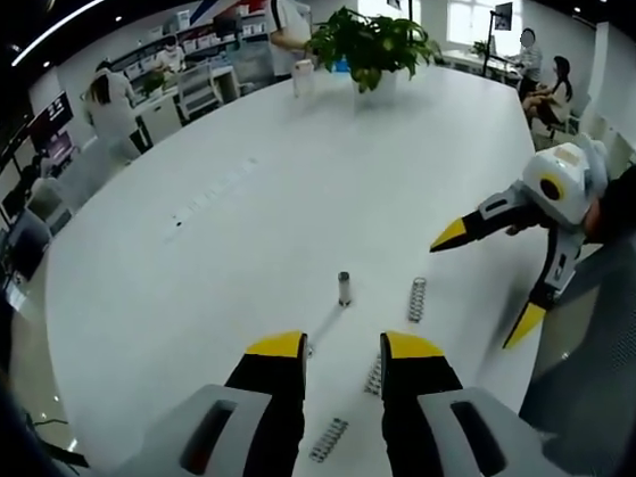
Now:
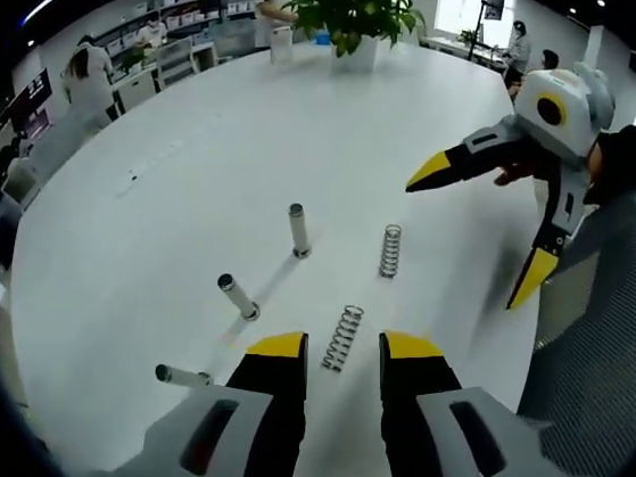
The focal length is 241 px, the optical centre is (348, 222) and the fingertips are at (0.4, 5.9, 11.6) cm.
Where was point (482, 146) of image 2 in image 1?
[494, 212]
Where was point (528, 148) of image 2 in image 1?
[532, 213]
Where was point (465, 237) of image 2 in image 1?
[479, 283]
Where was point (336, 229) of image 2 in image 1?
[372, 279]
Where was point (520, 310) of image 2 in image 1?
[516, 348]
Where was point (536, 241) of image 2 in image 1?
[531, 294]
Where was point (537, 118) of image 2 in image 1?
[540, 192]
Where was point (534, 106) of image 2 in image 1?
[537, 183]
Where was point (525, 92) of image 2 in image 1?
[530, 169]
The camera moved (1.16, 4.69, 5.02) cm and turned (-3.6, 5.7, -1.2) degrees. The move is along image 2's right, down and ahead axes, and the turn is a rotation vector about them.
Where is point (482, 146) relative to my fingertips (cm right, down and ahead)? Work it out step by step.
In image 1: (494, 212)
Lens distortion: too large to triangulate
Depth ≈ 18.4 cm
Right of the camera ≈ 12.1 cm
Down from the camera ≈ -6.9 cm
Offset = (right, down, depth) − fingertips = (12.1, -6.9, 18.4) − (0.4, 5.9, 11.6) = (11.7, -12.8, 6.8) cm
Between the fingers? no
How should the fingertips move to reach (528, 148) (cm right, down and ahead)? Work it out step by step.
In image 1: (532, 213)
Lens distortion: too large to triangulate
Depth ≈ 16.5 cm
Right of the camera ≈ 16.3 cm
Down from the camera ≈ -6.7 cm
Offset = (right, down, depth) − fingertips = (16.3, -6.7, 16.5) − (0.4, 5.9, 11.6) = (15.9, -12.6, 4.9) cm
Between the fingers? no
